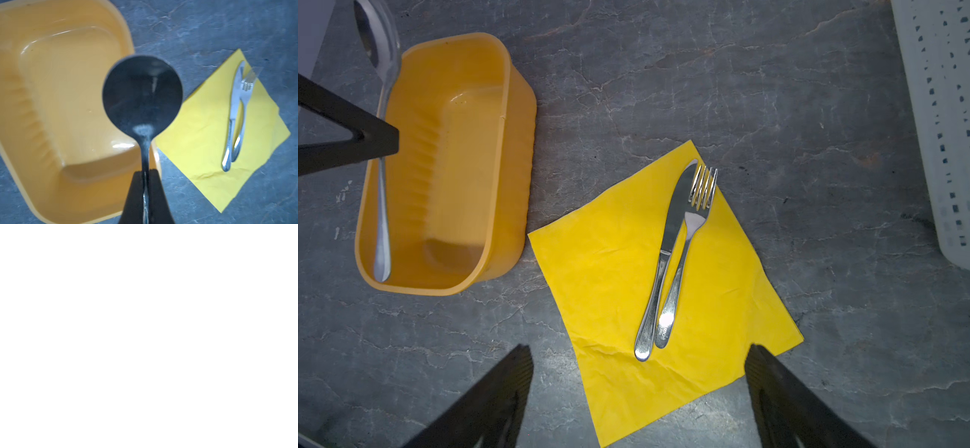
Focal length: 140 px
Input: From the fingertips, how far forward (along the gripper axis) is the tub seen at <2, 83>?
[A] 3.9 inches
[B] 2.6 inches
Output: [A]
Input: In the gripper frame, what is the left/right and up/down move toward the tub seen at <2, 83>?
[A] 6.4 inches left, then 1.0 inches down
[B] 6.4 inches left, then 1.0 inches up
[C] 6.4 inches right, then 1.0 inches up
[D] 6.4 inches right, then 1.0 inches down
Output: [B]
